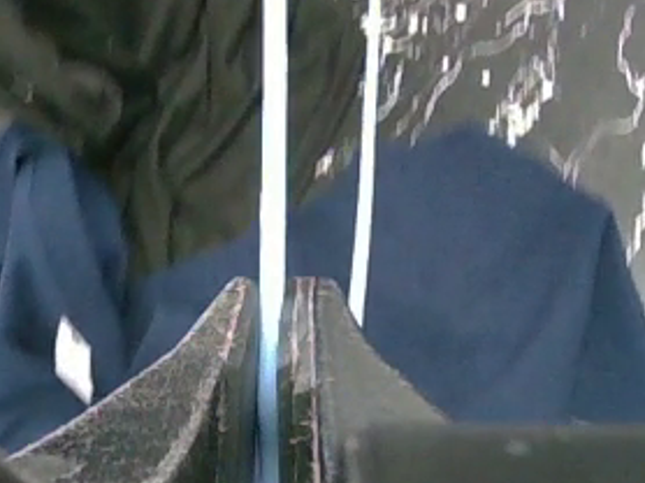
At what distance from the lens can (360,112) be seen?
1.824ft

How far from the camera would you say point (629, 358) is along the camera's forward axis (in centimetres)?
45.2

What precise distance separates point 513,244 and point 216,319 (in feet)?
1.21

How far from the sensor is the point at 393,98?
21.72 inches

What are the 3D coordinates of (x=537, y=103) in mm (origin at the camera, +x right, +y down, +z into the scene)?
(125, -80, 526)

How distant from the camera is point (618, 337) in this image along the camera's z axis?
1.495 feet

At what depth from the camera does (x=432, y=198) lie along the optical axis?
1.596 feet

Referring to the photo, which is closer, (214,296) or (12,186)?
(12,186)

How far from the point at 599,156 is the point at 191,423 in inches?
17.97

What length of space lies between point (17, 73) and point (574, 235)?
281mm

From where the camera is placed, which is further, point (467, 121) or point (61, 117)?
point (467, 121)

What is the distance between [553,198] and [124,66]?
252 mm

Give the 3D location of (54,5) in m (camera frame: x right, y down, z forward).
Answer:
(-0.136, -0.119, 0.456)

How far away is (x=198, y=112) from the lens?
562mm

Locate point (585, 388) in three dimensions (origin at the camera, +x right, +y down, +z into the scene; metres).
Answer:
(0.129, 0.072, 0.452)

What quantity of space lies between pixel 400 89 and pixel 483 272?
0.14m

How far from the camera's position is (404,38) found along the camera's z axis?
0.56m

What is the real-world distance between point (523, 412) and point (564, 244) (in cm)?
8.8

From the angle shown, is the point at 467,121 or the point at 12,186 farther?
the point at 467,121

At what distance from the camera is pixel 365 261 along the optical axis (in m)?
0.48

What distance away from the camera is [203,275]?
540 millimetres
